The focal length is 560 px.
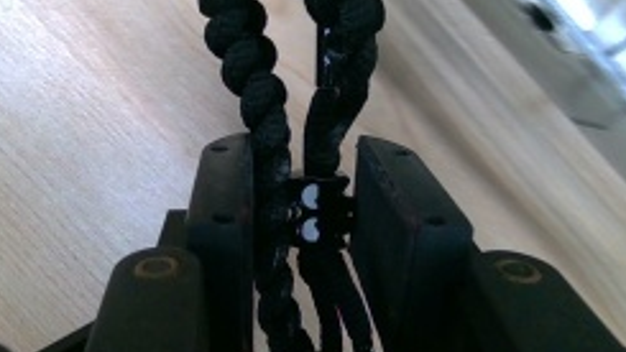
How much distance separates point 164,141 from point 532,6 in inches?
3.73

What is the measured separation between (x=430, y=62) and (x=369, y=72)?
51 mm

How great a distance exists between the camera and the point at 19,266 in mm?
139

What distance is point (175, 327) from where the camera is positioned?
5.9 centimetres

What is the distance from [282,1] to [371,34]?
0.050 meters

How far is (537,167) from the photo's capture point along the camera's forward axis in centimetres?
14.5

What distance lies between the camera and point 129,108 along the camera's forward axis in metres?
0.134

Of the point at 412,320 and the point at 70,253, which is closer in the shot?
the point at 412,320

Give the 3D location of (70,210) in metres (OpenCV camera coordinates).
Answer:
(-0.062, 0.009, 0.137)

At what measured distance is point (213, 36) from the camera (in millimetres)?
92

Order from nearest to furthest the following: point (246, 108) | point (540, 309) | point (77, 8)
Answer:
point (540, 309)
point (246, 108)
point (77, 8)

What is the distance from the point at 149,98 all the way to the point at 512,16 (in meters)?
0.090

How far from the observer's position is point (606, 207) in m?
0.149

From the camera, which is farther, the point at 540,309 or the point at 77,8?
the point at 77,8

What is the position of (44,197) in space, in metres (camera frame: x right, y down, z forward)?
(-0.069, 0.006, 0.136)

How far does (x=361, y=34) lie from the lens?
88mm

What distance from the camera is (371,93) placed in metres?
0.138

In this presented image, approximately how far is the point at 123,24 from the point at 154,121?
0.080ft

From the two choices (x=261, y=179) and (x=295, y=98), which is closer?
(x=261, y=179)

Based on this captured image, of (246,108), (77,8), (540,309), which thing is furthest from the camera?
(77,8)

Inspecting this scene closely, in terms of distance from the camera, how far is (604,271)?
15.2cm

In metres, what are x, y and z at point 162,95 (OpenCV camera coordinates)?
(-0.037, -0.020, 0.134)

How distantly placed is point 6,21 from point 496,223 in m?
0.132
